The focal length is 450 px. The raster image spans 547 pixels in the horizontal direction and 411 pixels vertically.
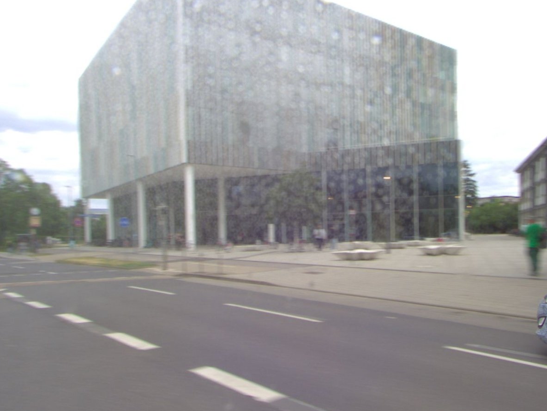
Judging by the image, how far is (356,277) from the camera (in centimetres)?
1567

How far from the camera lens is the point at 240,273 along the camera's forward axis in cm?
1867

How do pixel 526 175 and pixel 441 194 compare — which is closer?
pixel 441 194

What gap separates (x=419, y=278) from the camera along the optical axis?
47.5 ft

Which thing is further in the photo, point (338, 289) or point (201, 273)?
point (201, 273)

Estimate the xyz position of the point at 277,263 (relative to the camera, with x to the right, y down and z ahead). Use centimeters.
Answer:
(21, 287, 2326)

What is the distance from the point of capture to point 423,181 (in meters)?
47.3

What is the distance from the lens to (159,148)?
4992cm

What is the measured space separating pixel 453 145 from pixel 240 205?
24944 mm

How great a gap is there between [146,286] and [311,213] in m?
18.2

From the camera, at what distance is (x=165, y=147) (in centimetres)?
4853

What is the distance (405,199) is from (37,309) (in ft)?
138

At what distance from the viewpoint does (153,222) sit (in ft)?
213

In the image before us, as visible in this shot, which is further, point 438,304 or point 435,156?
point 435,156

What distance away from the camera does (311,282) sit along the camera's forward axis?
15068mm

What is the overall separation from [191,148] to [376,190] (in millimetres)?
19964

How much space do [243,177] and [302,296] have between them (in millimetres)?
43378

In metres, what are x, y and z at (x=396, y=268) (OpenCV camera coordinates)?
(4.92, 2.41, 17.69)

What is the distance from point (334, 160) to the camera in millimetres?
50776

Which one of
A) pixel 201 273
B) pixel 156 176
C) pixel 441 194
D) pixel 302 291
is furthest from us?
pixel 156 176

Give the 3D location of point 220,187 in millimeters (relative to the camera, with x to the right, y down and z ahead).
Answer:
(-6230, -1993, 54770)

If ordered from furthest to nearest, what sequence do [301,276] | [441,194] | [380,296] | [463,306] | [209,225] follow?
[209,225], [441,194], [301,276], [380,296], [463,306]

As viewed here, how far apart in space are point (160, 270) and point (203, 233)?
34.0m
